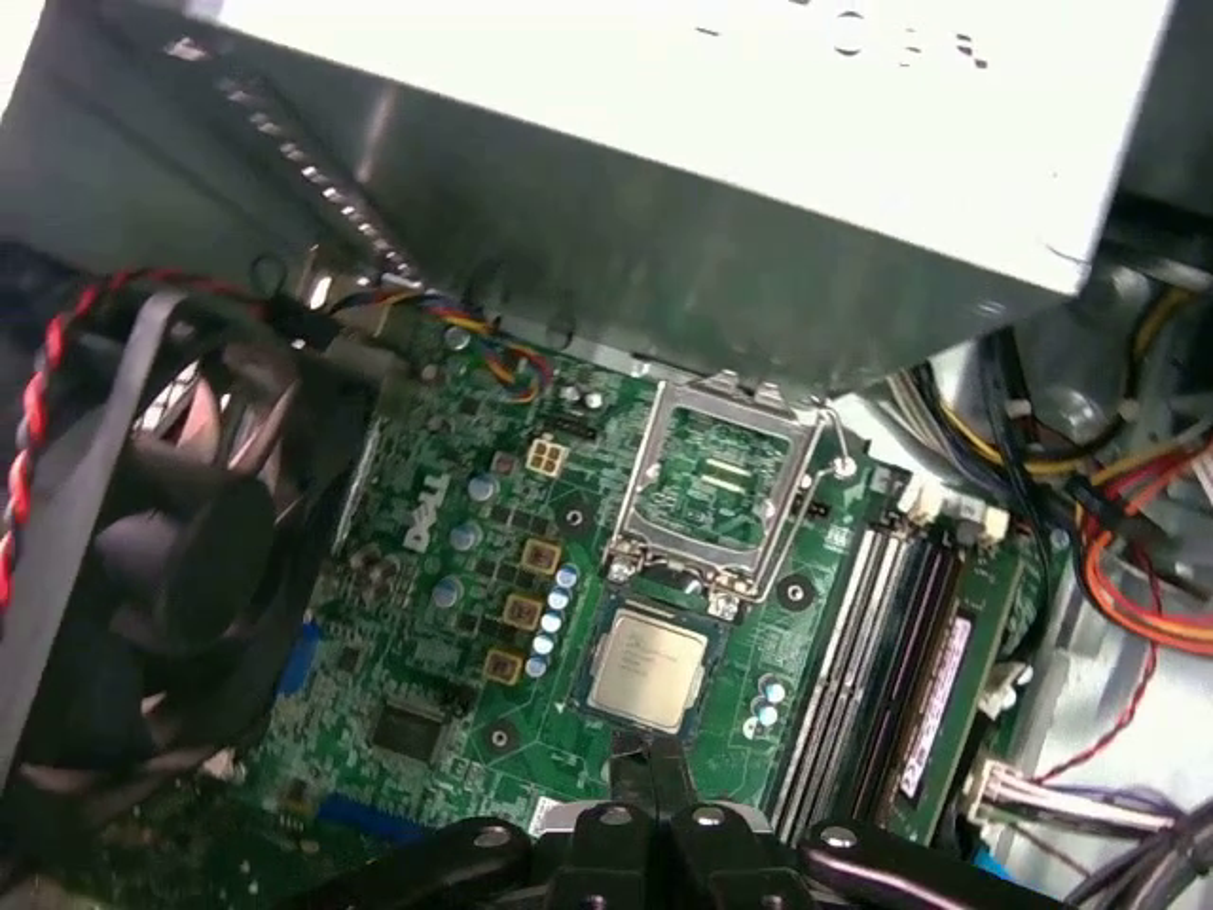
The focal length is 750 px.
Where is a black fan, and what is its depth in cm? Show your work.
Position in the image: (182, 577)
Endpoints: (74, 834), (251, 318)
Size in pixels = √((251 - 74)² + (834 - 318)²) = 546 px
Real size ≈ 9.3 cm
Depth = focal length × real size / size in pixels = 750 × 9.3 / 546 = 12.8 cm
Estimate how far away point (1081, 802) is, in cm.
19.6
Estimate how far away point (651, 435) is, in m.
0.224
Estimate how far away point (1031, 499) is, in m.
0.228
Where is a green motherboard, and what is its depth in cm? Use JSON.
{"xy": [469, 664], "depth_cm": 24.3}
